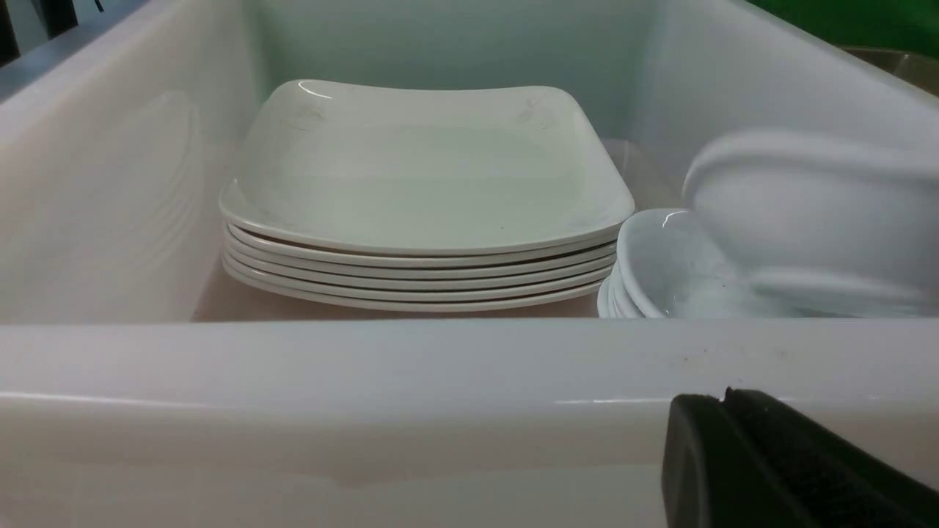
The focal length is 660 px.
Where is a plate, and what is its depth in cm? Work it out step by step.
Position in the image: (386, 171)
Edges: (235, 164), (620, 175)
Span in pixels = sqrt((620 - 235)^2 + (175 - 164)^2) = 385 px
Real span ≈ 23.8 cm
Depth = focal length * real span / span in pixels = 660 * 23.8 / 385 = 40.8 cm
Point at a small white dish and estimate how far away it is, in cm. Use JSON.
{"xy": [308, 254], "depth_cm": 33.9}
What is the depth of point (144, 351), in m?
0.141
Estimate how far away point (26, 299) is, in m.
0.234
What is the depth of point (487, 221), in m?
0.403
